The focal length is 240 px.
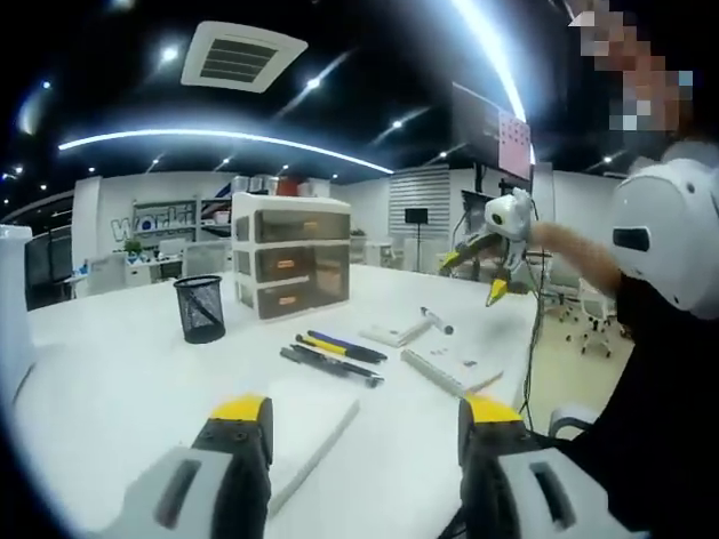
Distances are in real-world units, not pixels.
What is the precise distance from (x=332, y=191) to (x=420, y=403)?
681.0 centimetres

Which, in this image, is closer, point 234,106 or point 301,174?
point 234,106

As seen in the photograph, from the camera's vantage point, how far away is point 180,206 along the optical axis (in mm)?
3842

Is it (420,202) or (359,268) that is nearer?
(359,268)

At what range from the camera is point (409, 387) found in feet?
0.77

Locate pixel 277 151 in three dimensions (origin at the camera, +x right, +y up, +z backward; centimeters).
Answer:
(-169.9, 246.2, -435.9)

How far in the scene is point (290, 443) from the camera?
0.444ft

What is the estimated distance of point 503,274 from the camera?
341mm

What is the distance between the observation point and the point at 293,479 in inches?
4.10

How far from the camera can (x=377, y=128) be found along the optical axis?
3598 mm

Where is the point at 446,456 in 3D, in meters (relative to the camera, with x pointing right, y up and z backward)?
(0.066, -0.141, -0.134)

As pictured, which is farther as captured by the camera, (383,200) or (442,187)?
(383,200)

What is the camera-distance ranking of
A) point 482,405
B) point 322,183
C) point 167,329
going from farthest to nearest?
point 322,183
point 167,329
point 482,405

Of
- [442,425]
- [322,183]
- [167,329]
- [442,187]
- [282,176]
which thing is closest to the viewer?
[442,425]

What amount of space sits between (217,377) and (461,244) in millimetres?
436

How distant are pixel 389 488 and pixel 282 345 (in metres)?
0.26

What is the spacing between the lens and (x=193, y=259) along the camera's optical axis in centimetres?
171.6

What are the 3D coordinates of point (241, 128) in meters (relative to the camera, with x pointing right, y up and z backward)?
(-1.893, 2.302, -3.066)

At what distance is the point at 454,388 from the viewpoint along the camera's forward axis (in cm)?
21.4

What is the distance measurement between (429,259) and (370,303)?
4.89 metres

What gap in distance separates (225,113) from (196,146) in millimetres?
1363

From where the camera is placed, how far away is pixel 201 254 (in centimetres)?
177.8

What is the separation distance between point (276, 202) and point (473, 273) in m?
0.98
